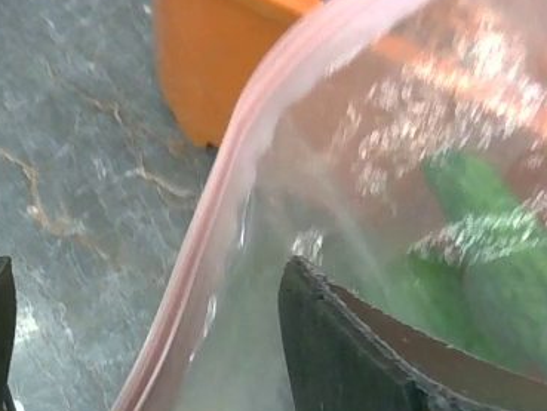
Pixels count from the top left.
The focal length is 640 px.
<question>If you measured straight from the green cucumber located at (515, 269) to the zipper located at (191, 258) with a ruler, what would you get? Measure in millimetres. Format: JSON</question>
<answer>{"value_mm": 117}</answer>
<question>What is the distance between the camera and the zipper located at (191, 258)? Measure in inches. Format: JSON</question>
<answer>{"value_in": 5.8}</answer>
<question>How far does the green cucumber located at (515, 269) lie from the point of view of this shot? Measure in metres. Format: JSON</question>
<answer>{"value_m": 0.219}</answer>
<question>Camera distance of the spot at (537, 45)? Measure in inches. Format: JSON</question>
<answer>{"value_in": 8.2}</answer>
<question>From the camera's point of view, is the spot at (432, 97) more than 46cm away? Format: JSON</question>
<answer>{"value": false}</answer>
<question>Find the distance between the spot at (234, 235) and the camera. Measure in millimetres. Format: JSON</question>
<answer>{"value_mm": 155}</answer>
